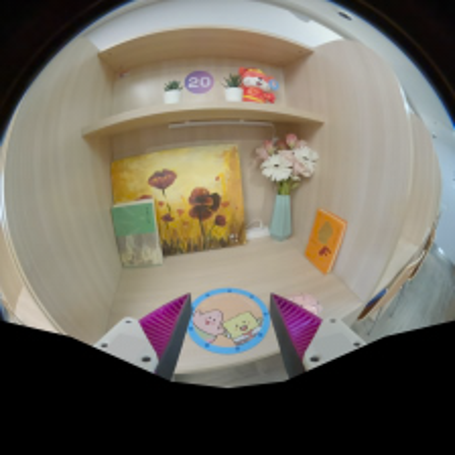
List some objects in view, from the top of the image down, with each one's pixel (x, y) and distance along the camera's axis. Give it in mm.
purple round sign: [200, 82]; 512 mm
small potted plant: [232, 86]; 401 mm
red figurine: [256, 86]; 482 mm
small potted plant: [173, 90]; 374 mm
yellow flower painting: [198, 191]; 634 mm
green book: [135, 222]; 573 mm
teal vase: [281, 228]; 694 mm
orange book: [328, 230]; 506 mm
white power strip: [256, 232]; 772 mm
pink object: [309, 303]; 391 mm
round blue cartoon mat: [222, 319]; 412 mm
pink object: [210, 321]; 405 mm

